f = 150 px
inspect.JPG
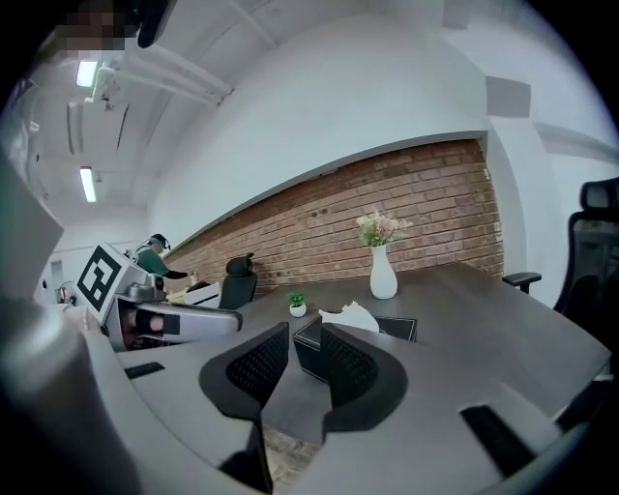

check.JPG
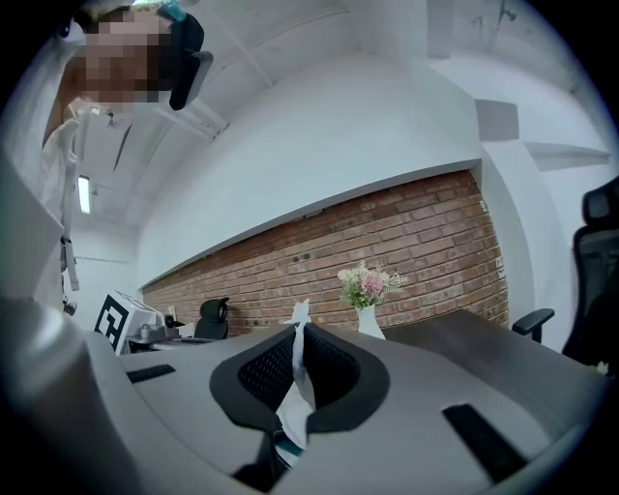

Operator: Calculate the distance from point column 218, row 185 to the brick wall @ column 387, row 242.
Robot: 1.281 metres
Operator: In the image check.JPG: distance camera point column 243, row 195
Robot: 0.894 metres
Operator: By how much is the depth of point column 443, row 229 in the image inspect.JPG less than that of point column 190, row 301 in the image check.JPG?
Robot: 0.623 metres
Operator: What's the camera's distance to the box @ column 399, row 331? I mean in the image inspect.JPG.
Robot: 0.204 metres
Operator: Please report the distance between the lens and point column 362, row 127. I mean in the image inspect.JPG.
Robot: 0.611 metres
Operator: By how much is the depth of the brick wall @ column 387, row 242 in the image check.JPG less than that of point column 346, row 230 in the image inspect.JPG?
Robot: 0.183 metres
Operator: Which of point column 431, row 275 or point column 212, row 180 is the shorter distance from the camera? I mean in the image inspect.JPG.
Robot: point column 431, row 275
